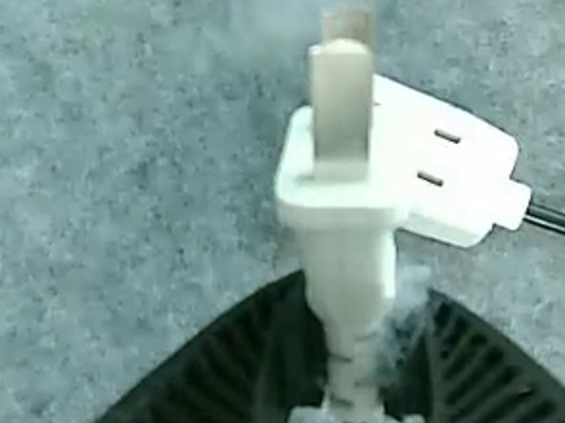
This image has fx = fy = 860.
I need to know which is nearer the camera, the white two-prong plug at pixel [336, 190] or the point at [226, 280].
the white two-prong plug at pixel [336, 190]
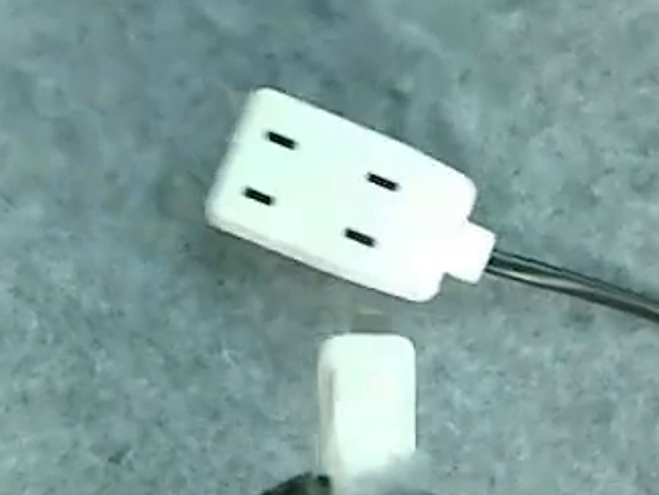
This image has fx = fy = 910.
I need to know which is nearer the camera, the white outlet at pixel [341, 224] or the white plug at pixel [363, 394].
the white plug
